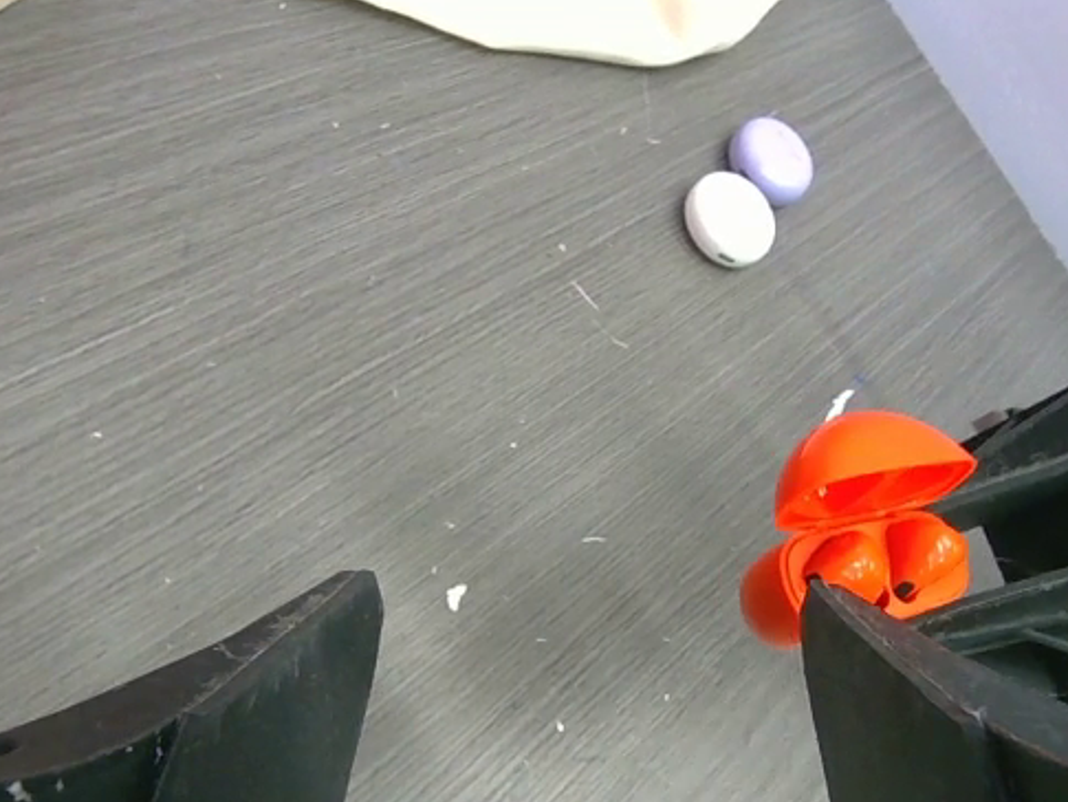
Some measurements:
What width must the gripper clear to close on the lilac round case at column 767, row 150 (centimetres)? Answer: Edge to edge, the lilac round case at column 767, row 150 spans 4.8 cm.
